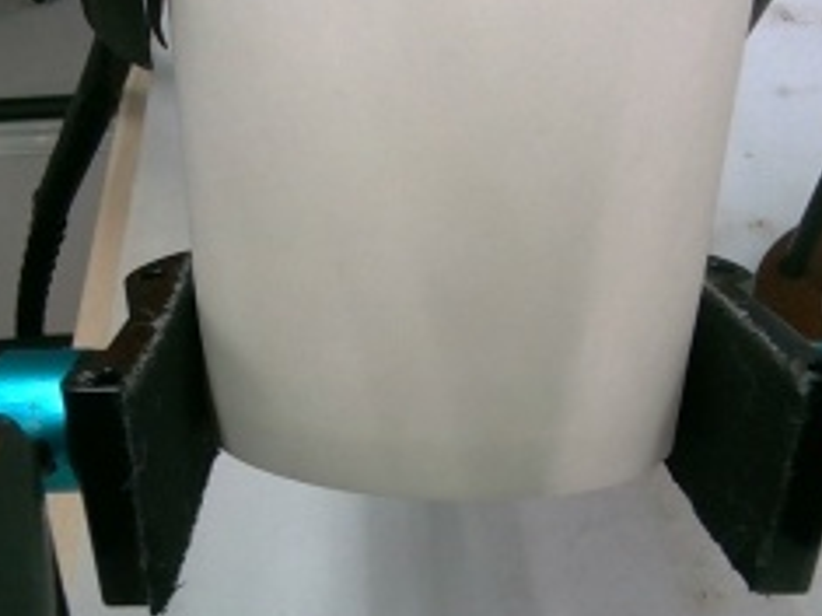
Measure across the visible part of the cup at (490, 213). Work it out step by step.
Physical span ~ 5.6 cm
Opposite edges: (190, 213), (711, 213)
Apparent span = 711 - 190 = 521 px
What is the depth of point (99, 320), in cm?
23.8
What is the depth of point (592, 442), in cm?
8.1
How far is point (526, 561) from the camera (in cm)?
17.7
